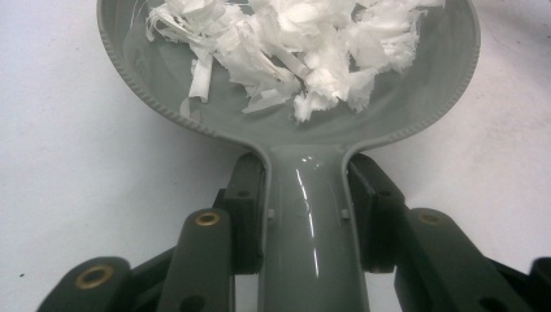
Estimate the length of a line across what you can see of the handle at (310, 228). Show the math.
Physical size ≈ 2.7 cm
Edge pixels: (265, 228), (355, 228)
Size in pixels = 355 − 265 = 90 px
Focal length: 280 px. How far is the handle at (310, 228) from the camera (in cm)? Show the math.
Depth = focal length × physical size ÷ size in pixels = 280 × 2.7 ÷ 90 = 8.4 cm
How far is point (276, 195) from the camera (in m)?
0.092
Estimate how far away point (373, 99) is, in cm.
14.4
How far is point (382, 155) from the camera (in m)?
0.186
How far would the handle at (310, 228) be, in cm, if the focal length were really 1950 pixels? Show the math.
Depth = focal length × physical size ÷ size in pixels = 1950 × 2.7 ÷ 90 = 58.5 cm
